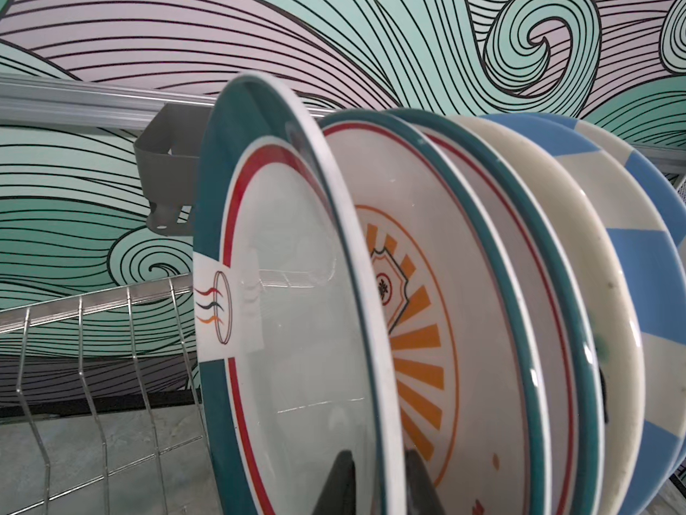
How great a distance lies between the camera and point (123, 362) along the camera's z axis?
0.549 m

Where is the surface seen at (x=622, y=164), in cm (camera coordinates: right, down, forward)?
(11.5, -3.6, 14.1)

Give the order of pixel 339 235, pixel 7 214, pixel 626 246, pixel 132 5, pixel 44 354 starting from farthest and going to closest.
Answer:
pixel 44 354
pixel 7 214
pixel 132 5
pixel 626 246
pixel 339 235

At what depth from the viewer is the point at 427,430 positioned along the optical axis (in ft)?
0.377

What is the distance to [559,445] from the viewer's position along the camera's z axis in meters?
0.088

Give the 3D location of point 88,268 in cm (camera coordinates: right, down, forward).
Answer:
(-30.4, 1.2, 47.1)

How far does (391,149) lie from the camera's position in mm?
115

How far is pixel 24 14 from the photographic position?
33.4 centimetres

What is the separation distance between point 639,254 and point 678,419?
0.172 ft

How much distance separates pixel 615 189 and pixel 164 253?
0.474 m

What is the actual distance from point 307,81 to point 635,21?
0.390 metres

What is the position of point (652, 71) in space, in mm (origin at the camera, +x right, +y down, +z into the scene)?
(397, -224, 435)

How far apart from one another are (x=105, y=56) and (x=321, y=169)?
1.263 ft

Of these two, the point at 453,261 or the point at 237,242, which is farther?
the point at 237,242

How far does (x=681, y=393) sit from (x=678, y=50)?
528 millimetres

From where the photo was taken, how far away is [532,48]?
40.4cm

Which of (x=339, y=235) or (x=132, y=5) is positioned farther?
(x=132, y=5)

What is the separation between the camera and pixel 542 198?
0.386 ft

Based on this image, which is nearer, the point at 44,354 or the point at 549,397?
the point at 549,397

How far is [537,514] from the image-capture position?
0.079 metres

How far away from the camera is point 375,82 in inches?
15.79

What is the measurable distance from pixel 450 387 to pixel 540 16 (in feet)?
1.449

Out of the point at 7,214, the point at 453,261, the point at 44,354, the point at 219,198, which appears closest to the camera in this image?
the point at 453,261
